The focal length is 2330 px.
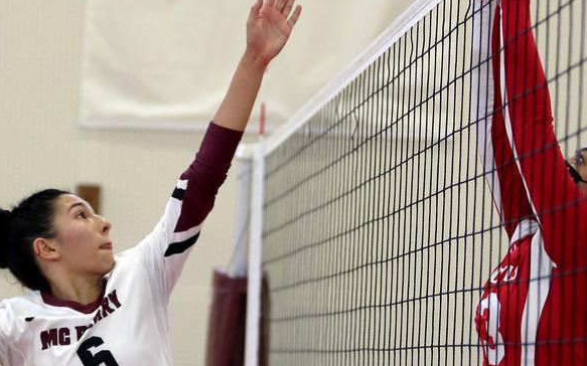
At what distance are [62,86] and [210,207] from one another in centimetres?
898

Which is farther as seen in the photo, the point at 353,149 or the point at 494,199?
the point at 353,149

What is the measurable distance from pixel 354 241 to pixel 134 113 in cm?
530

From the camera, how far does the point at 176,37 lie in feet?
48.7

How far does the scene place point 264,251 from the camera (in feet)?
37.9

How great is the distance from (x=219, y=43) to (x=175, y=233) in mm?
8818

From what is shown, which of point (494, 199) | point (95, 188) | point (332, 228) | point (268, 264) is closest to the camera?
point (494, 199)

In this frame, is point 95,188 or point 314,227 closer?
point 314,227

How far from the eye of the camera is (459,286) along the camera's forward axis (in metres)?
13.9

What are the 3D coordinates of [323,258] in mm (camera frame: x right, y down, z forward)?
(144, 364, 11148)

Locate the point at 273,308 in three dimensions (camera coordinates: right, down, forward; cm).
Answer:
(-11, 67, 1251)

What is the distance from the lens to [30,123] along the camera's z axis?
15.0 metres

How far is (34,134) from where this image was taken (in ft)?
49.0

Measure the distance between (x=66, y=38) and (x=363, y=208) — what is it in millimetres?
4405

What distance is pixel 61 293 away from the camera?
6.36 metres

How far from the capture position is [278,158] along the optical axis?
36.7ft

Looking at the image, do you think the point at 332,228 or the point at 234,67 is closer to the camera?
the point at 332,228

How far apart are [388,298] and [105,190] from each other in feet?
16.3

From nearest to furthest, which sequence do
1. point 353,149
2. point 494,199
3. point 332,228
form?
point 494,199, point 353,149, point 332,228

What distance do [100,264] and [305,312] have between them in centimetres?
570

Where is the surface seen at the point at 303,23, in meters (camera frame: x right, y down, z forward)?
(0.06, -1.03, 14.98)

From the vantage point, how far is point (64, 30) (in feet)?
49.2

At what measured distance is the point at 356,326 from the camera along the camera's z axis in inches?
369
